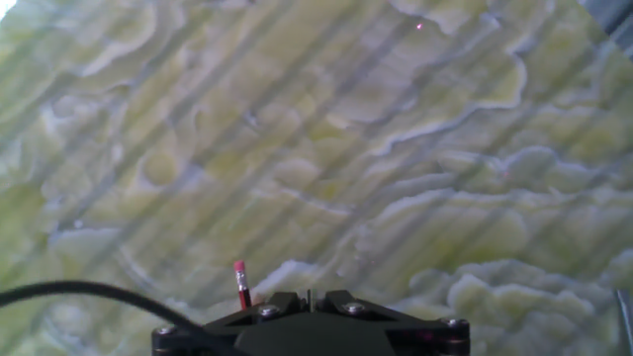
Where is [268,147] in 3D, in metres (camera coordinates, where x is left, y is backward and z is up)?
(0.042, -0.369, 0.022)

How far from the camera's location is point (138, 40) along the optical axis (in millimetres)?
361

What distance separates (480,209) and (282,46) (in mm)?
212

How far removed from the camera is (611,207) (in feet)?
1.235

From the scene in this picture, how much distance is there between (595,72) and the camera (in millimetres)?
370

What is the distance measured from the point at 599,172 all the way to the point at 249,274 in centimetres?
30.4

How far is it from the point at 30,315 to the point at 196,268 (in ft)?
0.470

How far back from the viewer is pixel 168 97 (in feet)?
1.195

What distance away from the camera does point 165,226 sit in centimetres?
37.0

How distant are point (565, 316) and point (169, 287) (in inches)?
13.14

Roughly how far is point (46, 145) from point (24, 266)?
10.1 cm

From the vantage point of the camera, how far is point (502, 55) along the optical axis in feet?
1.207

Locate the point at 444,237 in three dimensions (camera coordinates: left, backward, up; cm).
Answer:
(-10.5, -37.5, -5.4)

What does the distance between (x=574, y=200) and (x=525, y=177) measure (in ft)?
0.149

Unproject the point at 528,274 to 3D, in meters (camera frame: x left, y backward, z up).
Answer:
(-0.176, -0.378, -0.085)

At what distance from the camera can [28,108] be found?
362mm

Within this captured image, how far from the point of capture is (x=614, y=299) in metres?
0.380

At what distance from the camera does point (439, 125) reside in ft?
1.215
